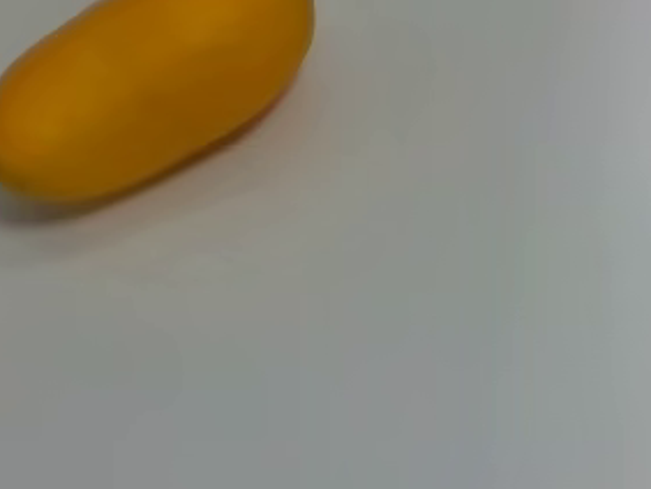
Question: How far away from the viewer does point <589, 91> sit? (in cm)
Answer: 44.4 cm.

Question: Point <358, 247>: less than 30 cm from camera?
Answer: No.

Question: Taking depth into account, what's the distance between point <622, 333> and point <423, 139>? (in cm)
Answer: 9.7 cm.

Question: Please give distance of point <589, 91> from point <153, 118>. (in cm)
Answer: 13.9 cm.

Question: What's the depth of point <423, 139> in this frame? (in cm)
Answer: 44.2 cm.

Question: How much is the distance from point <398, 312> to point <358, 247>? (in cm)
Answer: 2.8 cm.

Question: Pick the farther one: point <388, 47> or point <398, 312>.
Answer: Point <388, 47>.

